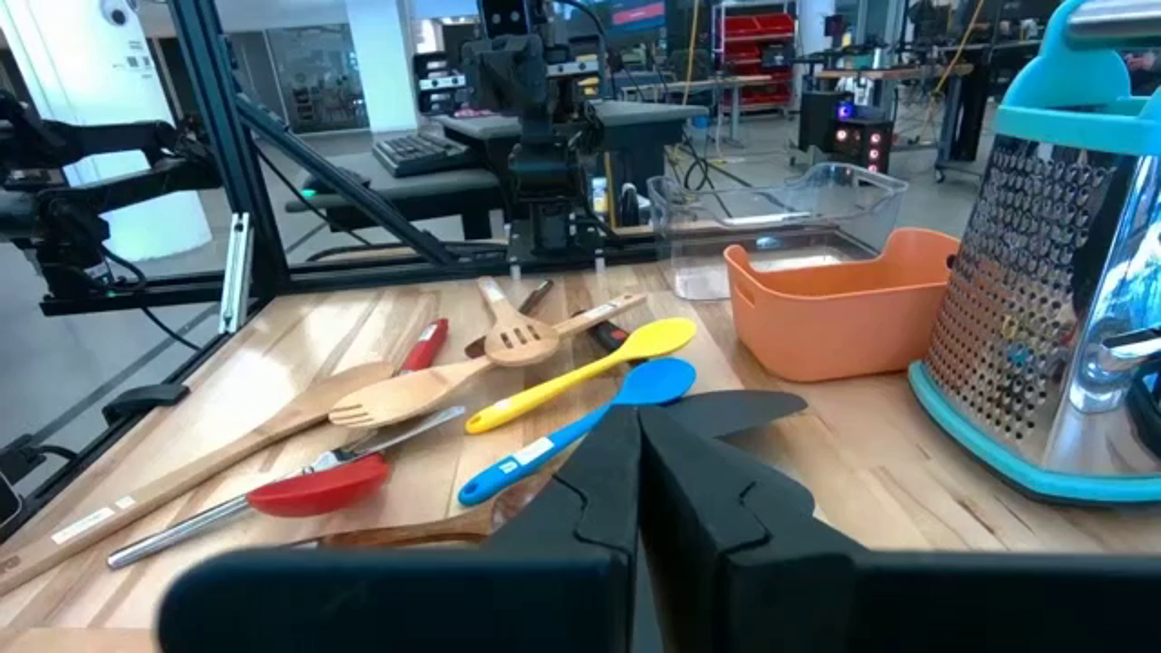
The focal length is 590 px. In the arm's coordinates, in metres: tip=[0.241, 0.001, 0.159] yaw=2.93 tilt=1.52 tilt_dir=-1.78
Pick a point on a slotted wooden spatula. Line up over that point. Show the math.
Slotted wooden spatula: at (521, 341)
Spot straight below the gripper: below the image
Offset right in the image ≈ -0.071 m
Offset up in the image ≈ 0.354 m
Image right, in the arm's axes = (cos(yaw), sin(yaw)) = (cos(2.93), sin(2.93)) = (-0.978, 0.210)
Image up, in the arm's axes = (-sin(yaw), cos(yaw)) = (-0.210, -0.978)
Move = offset right × image right + offset up × image up = -0.071 × (-0.978, 0.210) + 0.354 × (-0.210, -0.978) = (-0.005, -0.361) m
Goal = tip + move = (0.241, 0.001) + (-0.005, -0.361) = (0.236, -0.360) m
Distance to move = √((-0.005)² + (-0.361)²) = 0.361 m
Lined up before moving (within 0.02 m)? 0.361 ≥ 0.02, so no
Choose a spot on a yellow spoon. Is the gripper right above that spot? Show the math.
Yellow spoon: at (663, 336)
Spot straight below the gripper: below the image
Offset right in the image ≈ 0.046 m
Offset up in the image ≈ 0.349 m
Image right, in the arm's axes = (cos(yaw), sin(yaw)) = (cos(2.93), sin(2.93)) = (-0.978, 0.210)
Image up, in the arm's axes = (-sin(yaw), cos(yaw)) = (-0.210, -0.978)
Move = offset right × image right + offset up × image up = 0.046 × (-0.978, 0.210) + 0.349 × (-0.210, -0.978) = (-0.118, -0.332) m
Goal = tip + move = (0.241, 0.001) + (-0.118, -0.332) = (0.123, -0.331) m
Distance to move = √((-0.118)² + (-0.332)²) = 0.352 m
Lined up (within 0.02 m)? 0.352 ≥ 0.02, so no
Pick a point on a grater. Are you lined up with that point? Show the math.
Grater: at (1034, 378)
Spot straight below the gripper: below the image
Offset right in the image ≈ 0.230 m
Offset up in the image ≈ 0.191 m
Image right, in the arm's axes = (cos(yaw), sin(yaw)) = (cos(2.93), sin(2.93)) = (-0.978, 0.210)
Image up, in the arm's axes = (-sin(yaw), cos(yaw)) = (-0.210, -0.978)
Move = offset right × image right + offset up × image up = 0.230 × (-0.978, 0.210) + 0.191 × (-0.210, -0.978) = (-0.265, -0.138) m
Goal = tip + move = (0.241, 0.001) + (-0.265, -0.138) = (-0.024, -0.137) m
Distance to move = √((-0.265)² + (-0.138)²) = 0.299 m
Lined up (within 0.02 m)? 0.299 ≥ 0.02, so no
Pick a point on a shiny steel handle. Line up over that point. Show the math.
Shiny steel handle: at (131, 554)
Spot straight below the gripper: below the image
Offset right in the image ≈ -0.282 m
Offset up in the image ≈ 0.164 m
Image right, in the arm's axes = (cos(yaw), sin(yaw)) = (cos(2.93), sin(2.93)) = (-0.978, 0.210)
Image up, in the arm's axes = (-sin(yaw), cos(yaw)) = (-0.210, -0.978)
Move = offset right × image right + offset up × image up = -0.282 × (-0.978, 0.210) + 0.164 × (-0.210, -0.978) = (0.241, -0.220) m
Goal = tip + move = (0.241, 0.001) + (0.241, -0.220) = (0.482, -0.219) m
Distance to move = √(0.241² + (-0.220)²) = 0.326 m
Lined up before moving (within 0.02 m)? 0.326 ≥ 0.02, so no
